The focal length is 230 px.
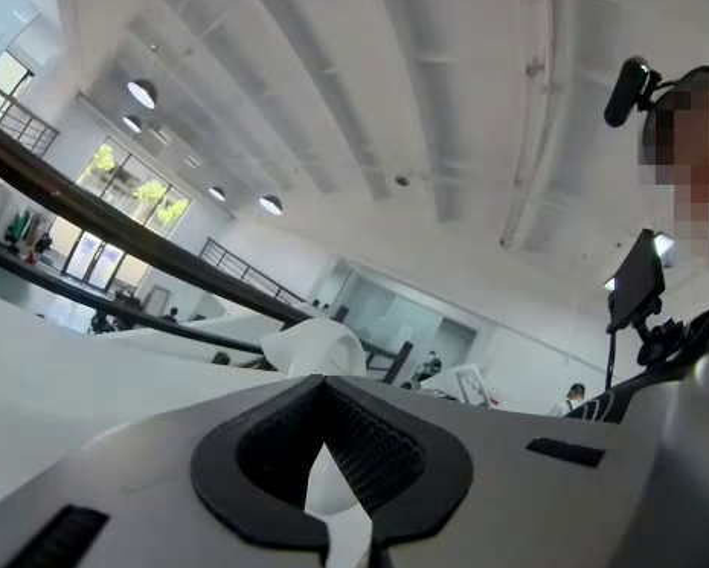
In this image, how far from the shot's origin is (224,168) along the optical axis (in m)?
5.44

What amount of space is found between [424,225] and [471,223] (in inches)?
35.17

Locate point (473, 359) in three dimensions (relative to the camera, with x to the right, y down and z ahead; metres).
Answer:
(2.652, 1.681, 4.890)

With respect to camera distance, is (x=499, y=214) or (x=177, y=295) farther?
(x=177, y=295)

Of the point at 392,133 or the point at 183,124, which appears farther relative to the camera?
the point at 183,124

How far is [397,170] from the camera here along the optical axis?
12.193 ft

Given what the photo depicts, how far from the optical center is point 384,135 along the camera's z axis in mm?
3255

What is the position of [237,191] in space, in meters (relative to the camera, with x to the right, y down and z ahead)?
(-3.514, -2.802, 6.056)

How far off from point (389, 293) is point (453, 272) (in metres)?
2.27

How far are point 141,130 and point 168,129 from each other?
0.69 m

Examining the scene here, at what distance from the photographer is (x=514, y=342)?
3.20 metres

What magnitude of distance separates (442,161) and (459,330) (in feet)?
12.73

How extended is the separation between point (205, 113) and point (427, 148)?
4.83 metres

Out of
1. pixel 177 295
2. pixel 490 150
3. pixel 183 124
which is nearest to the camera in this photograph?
pixel 490 150

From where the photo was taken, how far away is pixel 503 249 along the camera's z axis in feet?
12.30

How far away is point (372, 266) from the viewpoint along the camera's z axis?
461.4 centimetres

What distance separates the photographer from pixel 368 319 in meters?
6.01

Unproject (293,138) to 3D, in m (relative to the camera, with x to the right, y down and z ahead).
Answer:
(-1.165, -2.956, 4.017)

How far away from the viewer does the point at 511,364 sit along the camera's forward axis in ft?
10.14

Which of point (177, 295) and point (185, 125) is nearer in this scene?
point (185, 125)

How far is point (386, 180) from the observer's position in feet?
14.26

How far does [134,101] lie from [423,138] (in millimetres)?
6343

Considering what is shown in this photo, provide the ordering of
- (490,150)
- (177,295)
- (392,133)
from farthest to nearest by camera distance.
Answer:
1. (177,295)
2. (392,133)
3. (490,150)
